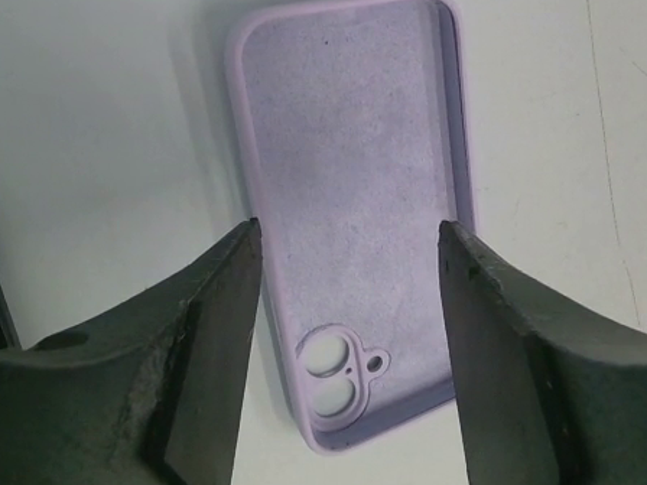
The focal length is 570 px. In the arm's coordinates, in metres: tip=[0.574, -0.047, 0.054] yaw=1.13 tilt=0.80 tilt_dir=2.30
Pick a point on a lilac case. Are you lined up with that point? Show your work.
Lilac case: pixel (345, 82)
Where the gripper would land, going straight down: (314, 209)
Error right in the picture: about 0.010 m
Error up in the picture: about 0.039 m
Picture right, in the arm's axes = (cos(yaw), sin(yaw)) = (cos(1.13), sin(1.13)) = (0.427, 0.904)
Picture up, in the arm's axes = (-sin(yaw), cos(yaw)) = (-0.904, 0.427)
Move = error right * picture right + error up * picture up = 0.010 * (0.427, 0.904) + 0.039 * (-0.904, 0.427) = (-0.031, 0.026) m
Target = tip + move = (0.574, -0.047) + (-0.031, 0.026) = (0.543, -0.021) m
Distance to move = sqrt((-0.031)^2 + 0.026^2) = 0.040 m
Lined up (within 0.02 m)? 0.040 >= 0.02, so no
